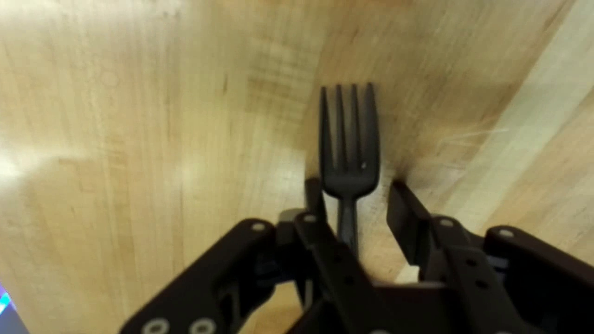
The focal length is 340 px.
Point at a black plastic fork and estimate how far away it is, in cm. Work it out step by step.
Location: (351, 179)
Opposite edges: (320, 170), (379, 170)
Size in the image = 379 − 320 = 59 px
True size ≈ 2.5 cm
Depth = focal length × true size / size in the image = 340 × 2.5 / 59 = 14.4 cm
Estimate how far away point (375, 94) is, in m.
0.135
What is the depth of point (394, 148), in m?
0.151
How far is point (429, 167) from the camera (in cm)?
15.7
